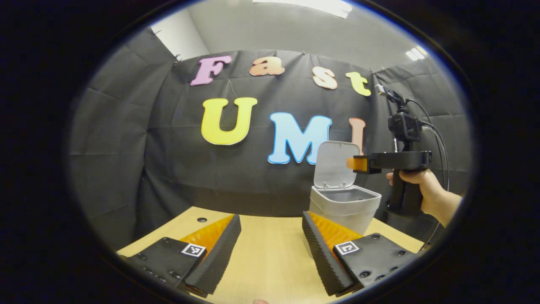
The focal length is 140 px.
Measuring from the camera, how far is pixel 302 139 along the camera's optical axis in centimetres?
77.9

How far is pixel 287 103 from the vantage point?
79.8 centimetres

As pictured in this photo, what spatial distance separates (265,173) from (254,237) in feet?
1.331

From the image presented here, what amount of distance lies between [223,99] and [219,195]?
2.251 feet

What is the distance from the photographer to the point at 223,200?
770 millimetres

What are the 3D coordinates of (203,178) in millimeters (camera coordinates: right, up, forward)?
(-411, -160, 762)

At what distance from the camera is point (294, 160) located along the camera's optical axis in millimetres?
770

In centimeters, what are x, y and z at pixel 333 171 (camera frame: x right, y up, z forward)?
(27.7, -7.5, 53.0)

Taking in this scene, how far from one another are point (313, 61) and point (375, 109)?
2.296ft

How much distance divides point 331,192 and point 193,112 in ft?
3.144

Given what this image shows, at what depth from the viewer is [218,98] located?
766 mm

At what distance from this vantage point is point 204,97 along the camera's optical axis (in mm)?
773

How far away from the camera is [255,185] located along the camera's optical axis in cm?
76.9

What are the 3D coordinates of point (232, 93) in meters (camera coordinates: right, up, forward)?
(-0.246, 0.479, 0.790)

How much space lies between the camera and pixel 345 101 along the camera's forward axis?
806 millimetres

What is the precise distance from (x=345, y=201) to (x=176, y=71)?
166.5 centimetres

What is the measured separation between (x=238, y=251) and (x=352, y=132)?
101.7 centimetres

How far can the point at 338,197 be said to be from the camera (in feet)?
1.684
